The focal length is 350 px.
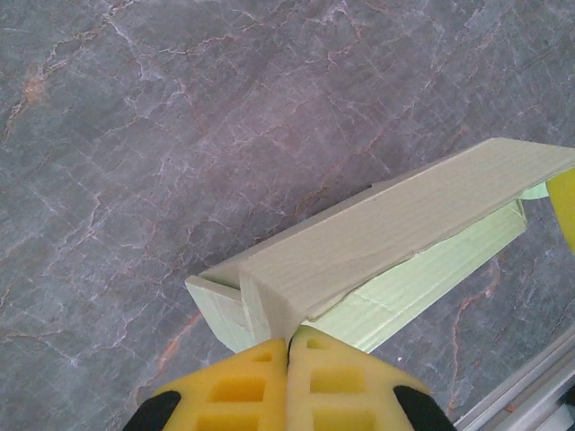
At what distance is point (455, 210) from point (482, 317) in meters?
0.230

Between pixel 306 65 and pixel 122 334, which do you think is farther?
pixel 306 65

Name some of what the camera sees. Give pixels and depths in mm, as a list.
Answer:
- paper box [377,243]: 102 mm

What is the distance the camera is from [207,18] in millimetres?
235

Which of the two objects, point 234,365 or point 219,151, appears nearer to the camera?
point 234,365

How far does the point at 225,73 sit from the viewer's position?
0.238 meters

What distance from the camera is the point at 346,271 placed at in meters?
0.093

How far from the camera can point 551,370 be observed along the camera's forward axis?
0.314 m

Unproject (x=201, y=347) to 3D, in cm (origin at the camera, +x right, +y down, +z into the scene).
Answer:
(-5.4, 8.6, 23.3)

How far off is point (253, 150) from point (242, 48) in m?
0.070

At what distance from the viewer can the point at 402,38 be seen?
27.5 cm

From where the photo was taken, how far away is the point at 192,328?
231mm

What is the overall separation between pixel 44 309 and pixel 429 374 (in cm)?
27.8

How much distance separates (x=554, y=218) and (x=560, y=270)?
48 mm

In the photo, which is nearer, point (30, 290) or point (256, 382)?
point (256, 382)

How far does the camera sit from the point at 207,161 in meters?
0.234

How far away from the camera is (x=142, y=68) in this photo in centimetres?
22.4

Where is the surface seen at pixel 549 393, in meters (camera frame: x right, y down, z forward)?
(0.239, 0.159, 0.315)
